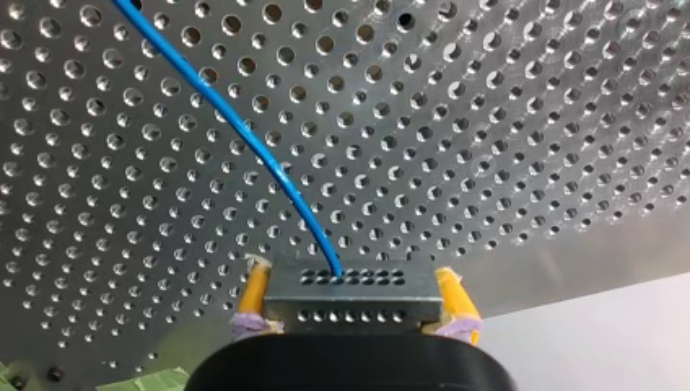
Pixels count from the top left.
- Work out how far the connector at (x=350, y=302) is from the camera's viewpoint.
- 5.0 inches
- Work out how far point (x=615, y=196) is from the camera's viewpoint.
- 11.9 inches
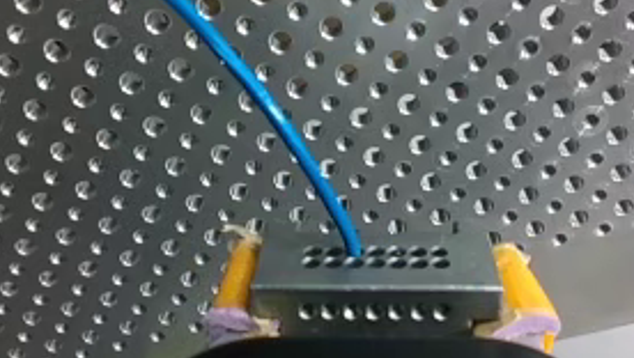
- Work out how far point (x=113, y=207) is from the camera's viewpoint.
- 12.1 inches
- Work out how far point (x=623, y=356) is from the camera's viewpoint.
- 14.3 inches
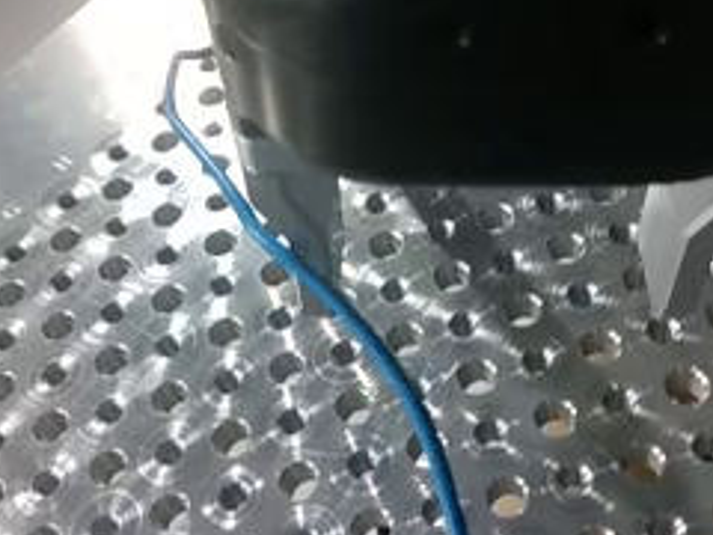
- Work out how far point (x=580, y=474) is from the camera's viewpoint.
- 7.2 inches
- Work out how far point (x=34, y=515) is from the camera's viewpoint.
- 8.1 inches
